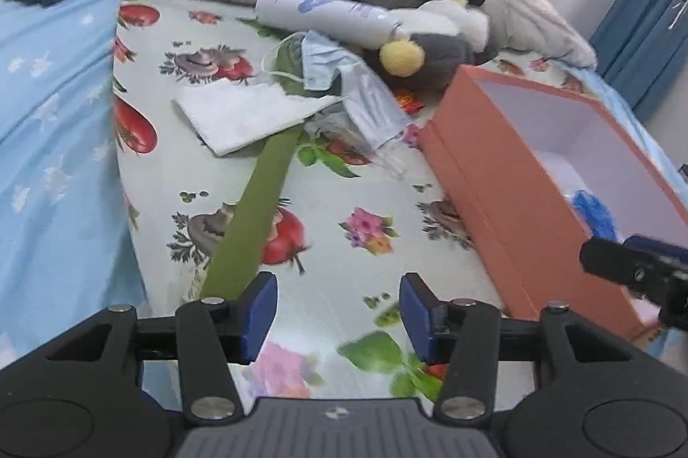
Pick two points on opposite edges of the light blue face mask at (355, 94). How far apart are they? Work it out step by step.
Physical size ~ 16.8 cm
Endpoints: (301, 43), (398, 134)
Size in the image = sqrt((398 - 301)**2 + (134 - 43)**2) = 133 px
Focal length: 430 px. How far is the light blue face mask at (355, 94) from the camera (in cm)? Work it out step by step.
Distance = focal length * physical size / size in the image = 430 * 16.8 / 133 = 54.3 cm
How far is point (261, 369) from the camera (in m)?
0.291
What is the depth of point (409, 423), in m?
0.055
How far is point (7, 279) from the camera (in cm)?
24.7
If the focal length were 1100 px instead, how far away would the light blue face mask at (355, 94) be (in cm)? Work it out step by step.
Distance = focal length * physical size / size in the image = 1100 * 16.8 / 133 = 138.9 cm
